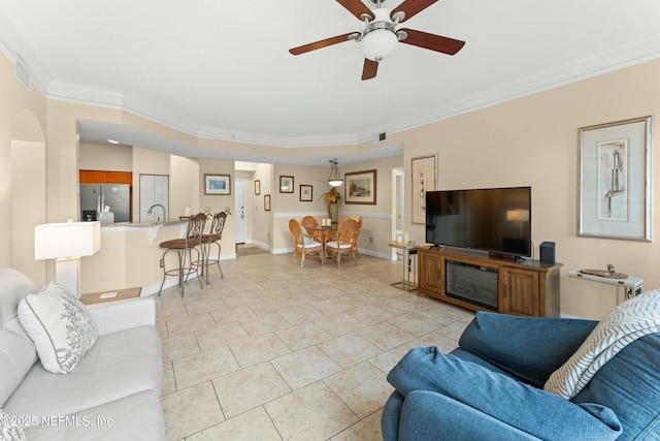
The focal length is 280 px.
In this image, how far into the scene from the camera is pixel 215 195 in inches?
251

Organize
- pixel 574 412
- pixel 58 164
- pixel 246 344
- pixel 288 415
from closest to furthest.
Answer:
1. pixel 574 412
2. pixel 288 415
3. pixel 246 344
4. pixel 58 164

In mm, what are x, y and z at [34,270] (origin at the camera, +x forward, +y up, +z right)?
(2910, -519, -3098)

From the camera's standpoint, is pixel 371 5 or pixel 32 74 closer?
pixel 371 5

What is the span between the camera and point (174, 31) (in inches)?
90.3

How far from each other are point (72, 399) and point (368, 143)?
5.21m

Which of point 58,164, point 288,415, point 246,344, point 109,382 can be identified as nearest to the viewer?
point 109,382

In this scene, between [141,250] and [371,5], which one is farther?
[141,250]

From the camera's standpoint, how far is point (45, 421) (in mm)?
1080

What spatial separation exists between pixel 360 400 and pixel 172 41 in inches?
127

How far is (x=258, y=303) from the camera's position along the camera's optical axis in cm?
368

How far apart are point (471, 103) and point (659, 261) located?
2.46 metres

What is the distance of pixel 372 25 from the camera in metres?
1.77

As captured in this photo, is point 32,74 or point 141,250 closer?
point 32,74

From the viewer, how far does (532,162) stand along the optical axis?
10.3ft

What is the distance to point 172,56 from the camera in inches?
105

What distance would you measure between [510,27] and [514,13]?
18 cm

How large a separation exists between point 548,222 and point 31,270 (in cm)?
553

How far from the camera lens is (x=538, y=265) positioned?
2.75 meters

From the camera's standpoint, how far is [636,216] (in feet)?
8.16

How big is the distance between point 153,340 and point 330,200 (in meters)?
5.92

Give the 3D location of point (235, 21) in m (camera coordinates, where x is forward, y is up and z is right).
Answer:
(2.17, 1.55, -0.74)

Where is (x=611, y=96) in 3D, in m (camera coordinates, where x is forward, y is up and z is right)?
(2.63, 1.17, 2.66)
